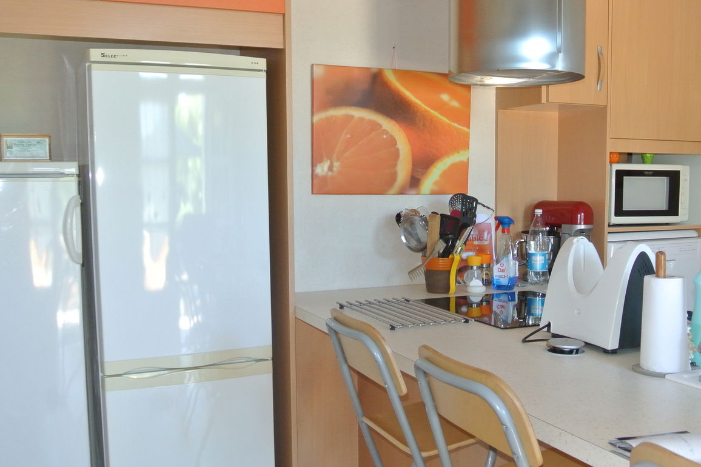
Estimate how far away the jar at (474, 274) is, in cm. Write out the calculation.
Endpoints: (472, 255), (476, 293)
True size ≈ 15.2 cm
Size in pixels = √((476 - 472)² + (293 - 255)²) = 38 px
Focal length ≈ 730 px
Distance = focal length · true size / size in pixels = 730 · 15.2 / 38 = 292.0 cm
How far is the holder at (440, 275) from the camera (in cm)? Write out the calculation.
Endpoints: (439, 257), (439, 294)
True size ≈ 14.4 cm
Size in pixels = 294 - 257 = 37 px
Distance = focal length · true size / size in pixels = 730 · 14.4 / 37 = 284.1 cm
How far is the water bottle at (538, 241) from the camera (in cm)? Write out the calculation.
Endpoints: (538, 208), (538, 284)
True size ≈ 32.2 cm
Size in pixels = 284 - 208 = 76 px
Distance = focal length · true size / size in pixels = 730 · 32.2 / 76 = 309.3 cm
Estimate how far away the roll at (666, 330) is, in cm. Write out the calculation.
Endpoints: (664, 277), (663, 374)
True size ≈ 21.5 cm
Size in pixels = √((664 - 663)² + (374 - 277)²) = 97 px
Distance = focal length · true size / size in pixels = 730 · 21.5 / 97 = 161.8 cm
